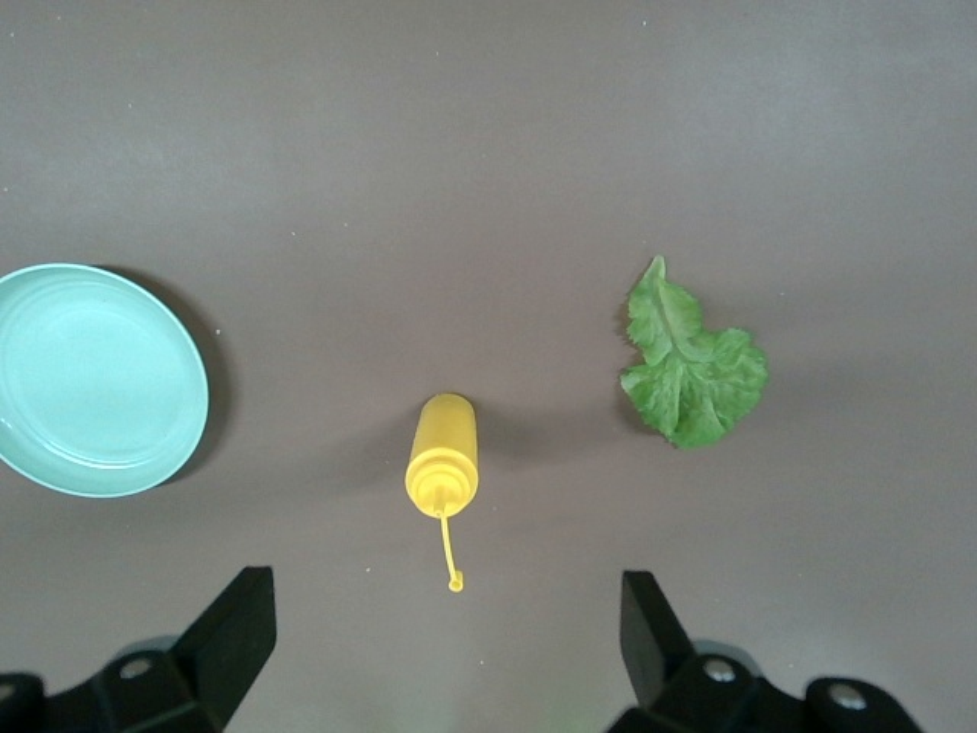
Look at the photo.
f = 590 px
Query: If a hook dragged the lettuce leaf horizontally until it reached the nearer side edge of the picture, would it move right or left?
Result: right
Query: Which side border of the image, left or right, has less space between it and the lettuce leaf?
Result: right
